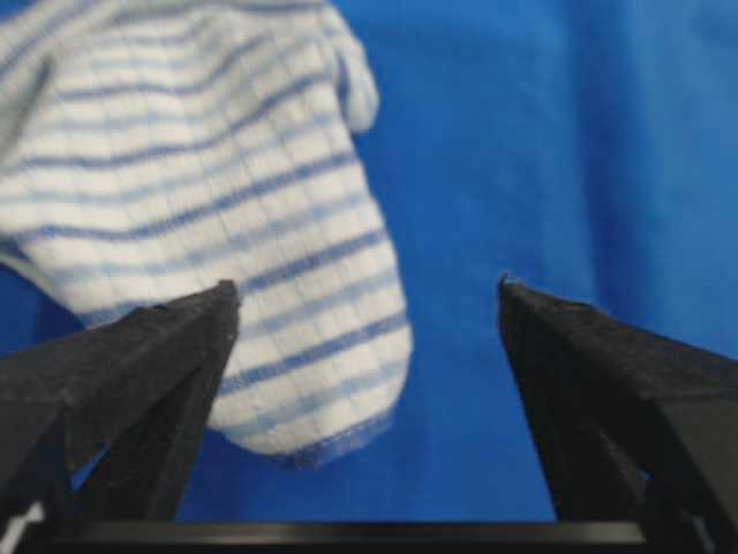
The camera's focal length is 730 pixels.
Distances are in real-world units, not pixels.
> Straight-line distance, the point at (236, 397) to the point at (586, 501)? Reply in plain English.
Looks like 124 mm.
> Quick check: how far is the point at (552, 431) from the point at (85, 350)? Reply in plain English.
82 mm or so.
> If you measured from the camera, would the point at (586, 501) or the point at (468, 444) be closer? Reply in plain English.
The point at (586, 501) is closest.
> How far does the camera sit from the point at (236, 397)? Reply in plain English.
Approximately 221 mm.
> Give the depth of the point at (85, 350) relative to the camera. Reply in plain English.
Roughly 114 mm from the viewpoint.
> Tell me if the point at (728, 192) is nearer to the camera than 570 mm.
yes
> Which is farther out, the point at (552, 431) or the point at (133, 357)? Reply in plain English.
The point at (552, 431) lies farther out.
